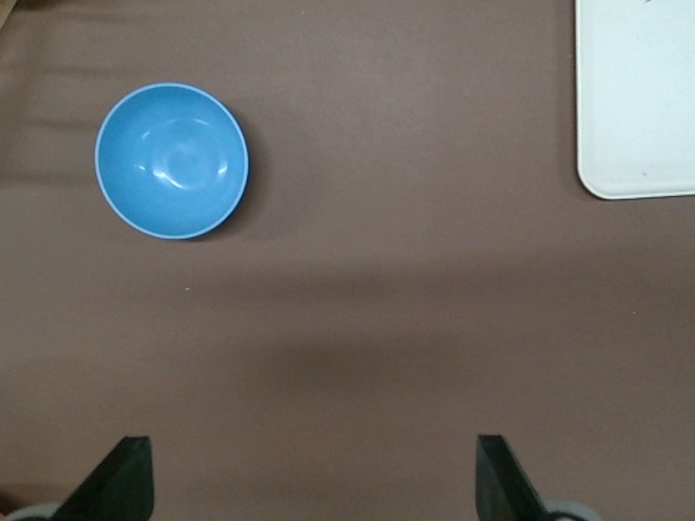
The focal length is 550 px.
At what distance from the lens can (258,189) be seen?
526 mm

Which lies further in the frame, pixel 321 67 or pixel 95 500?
pixel 321 67

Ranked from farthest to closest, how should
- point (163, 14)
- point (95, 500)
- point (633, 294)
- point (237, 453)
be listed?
point (237, 453) → point (633, 294) → point (163, 14) → point (95, 500)

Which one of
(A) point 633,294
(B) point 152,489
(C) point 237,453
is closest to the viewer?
(B) point 152,489

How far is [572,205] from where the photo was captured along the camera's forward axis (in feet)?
1.71

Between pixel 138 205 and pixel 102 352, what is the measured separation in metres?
0.16

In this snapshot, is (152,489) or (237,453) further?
(237,453)

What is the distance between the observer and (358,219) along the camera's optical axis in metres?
0.53

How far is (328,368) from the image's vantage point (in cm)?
55.4

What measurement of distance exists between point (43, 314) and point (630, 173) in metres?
0.59

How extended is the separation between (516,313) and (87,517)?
1.564 feet

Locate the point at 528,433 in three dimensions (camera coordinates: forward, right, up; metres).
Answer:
(0.559, 0.183, -0.175)

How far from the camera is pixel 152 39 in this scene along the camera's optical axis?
1.658ft

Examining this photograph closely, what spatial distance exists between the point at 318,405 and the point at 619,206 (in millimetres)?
352

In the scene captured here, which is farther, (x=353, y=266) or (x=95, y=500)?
(x=353, y=266)

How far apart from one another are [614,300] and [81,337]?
531mm

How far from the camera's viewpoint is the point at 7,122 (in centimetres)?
52.2

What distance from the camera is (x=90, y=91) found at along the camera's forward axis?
0.52 m

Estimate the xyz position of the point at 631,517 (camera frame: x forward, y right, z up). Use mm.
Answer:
(572, 294, -265)

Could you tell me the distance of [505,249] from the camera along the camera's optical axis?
0.53 meters

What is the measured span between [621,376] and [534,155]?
0.782 feet

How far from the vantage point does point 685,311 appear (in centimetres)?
53.5

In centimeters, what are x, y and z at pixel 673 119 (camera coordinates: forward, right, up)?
(50.4, 30.5, 13.2)
